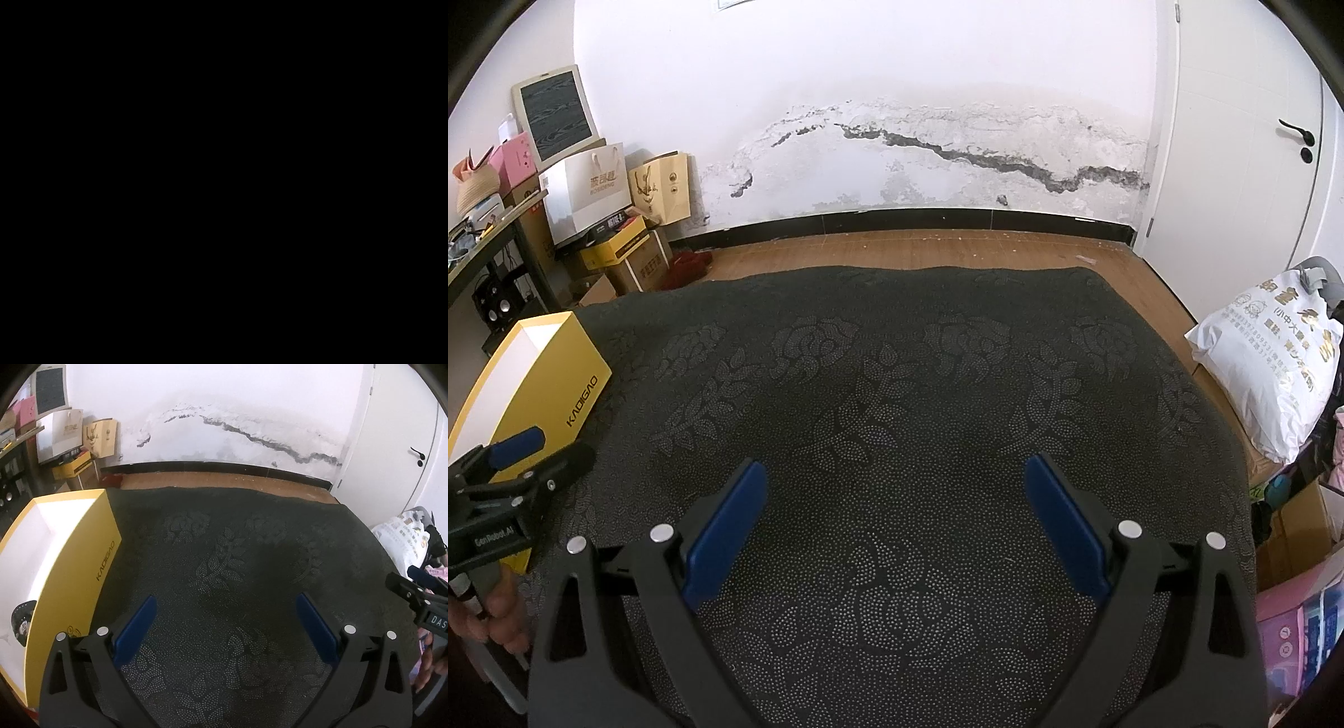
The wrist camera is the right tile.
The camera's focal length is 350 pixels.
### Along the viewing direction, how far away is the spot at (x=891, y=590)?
Around 18.7 centimetres.

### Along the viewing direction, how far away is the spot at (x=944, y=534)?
Around 21.4 centimetres.

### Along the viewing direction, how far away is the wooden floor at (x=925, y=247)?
Around 139.5 centimetres.

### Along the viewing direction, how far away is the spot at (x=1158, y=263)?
Around 124.6 centimetres.

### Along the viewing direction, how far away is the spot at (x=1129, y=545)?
Around 5.9 centimetres.

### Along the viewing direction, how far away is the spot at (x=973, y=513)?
Around 22.3 centimetres.

